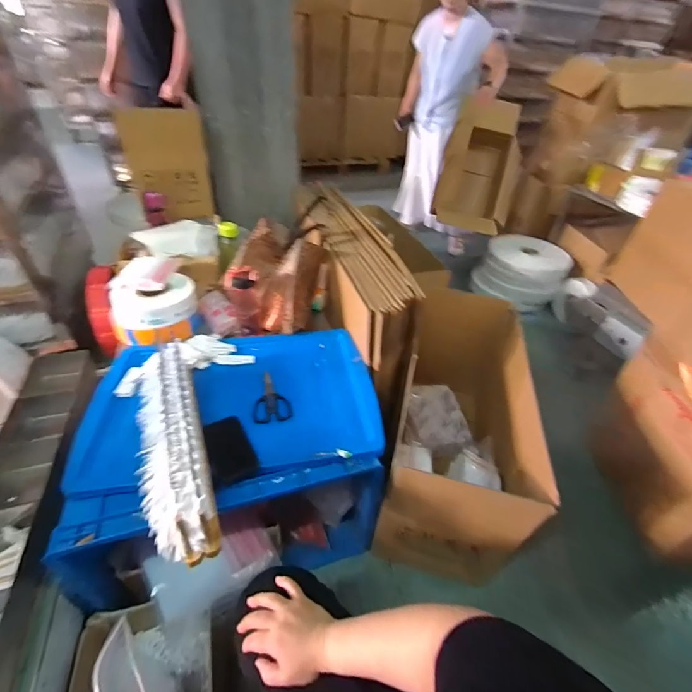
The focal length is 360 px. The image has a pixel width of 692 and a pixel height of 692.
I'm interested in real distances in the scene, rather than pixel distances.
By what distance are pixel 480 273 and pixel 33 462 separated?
1992mm

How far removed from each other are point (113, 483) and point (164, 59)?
2.286 meters

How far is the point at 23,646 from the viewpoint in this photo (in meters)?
0.608

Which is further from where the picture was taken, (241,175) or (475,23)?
(475,23)

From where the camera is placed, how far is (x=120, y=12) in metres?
1.958

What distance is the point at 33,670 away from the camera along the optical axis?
0.604 meters

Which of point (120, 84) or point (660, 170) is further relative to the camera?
point (120, 84)

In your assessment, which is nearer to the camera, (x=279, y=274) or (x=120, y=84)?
(x=279, y=274)

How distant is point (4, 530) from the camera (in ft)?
2.387

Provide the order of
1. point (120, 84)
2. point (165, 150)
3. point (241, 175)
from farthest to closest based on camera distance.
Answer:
point (120, 84) > point (241, 175) > point (165, 150)

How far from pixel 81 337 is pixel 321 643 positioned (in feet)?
4.962

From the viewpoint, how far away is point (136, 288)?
1023 millimetres

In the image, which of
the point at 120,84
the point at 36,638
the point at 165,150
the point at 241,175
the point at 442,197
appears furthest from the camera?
the point at 120,84

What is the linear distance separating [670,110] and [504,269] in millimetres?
1258

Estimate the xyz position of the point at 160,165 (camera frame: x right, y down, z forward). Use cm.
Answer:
(-71.9, -70.0, 140.9)

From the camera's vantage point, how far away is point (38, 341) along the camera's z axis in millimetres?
1333

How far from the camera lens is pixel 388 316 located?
0.874 metres

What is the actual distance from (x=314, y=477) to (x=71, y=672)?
0.574 m

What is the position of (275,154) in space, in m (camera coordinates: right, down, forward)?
(-0.319, -0.868, 1.645)

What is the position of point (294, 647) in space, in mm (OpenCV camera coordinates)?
(-67, 391, 471)

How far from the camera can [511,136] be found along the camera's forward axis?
72.66 inches

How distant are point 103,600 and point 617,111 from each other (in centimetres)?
298.0

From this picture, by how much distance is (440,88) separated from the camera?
2174 mm
